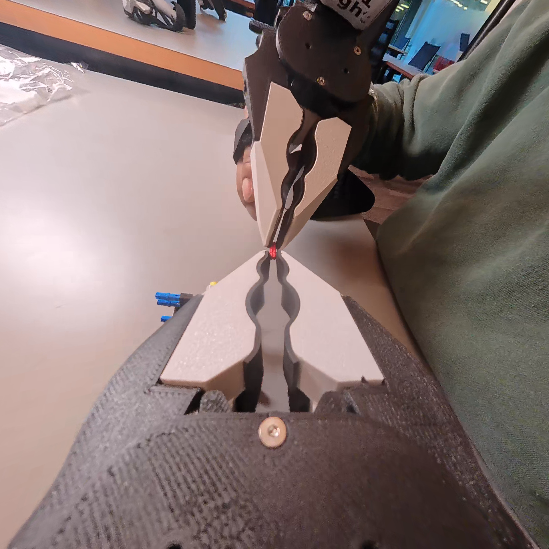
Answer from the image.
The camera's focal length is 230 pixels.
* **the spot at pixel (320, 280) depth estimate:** 106 millimeters
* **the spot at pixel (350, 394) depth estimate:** 61 millimeters
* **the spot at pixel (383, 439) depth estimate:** 49 millimeters
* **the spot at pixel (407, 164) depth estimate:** 341 millimeters
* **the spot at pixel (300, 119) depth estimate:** 152 millimeters
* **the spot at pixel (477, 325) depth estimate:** 180 millimeters
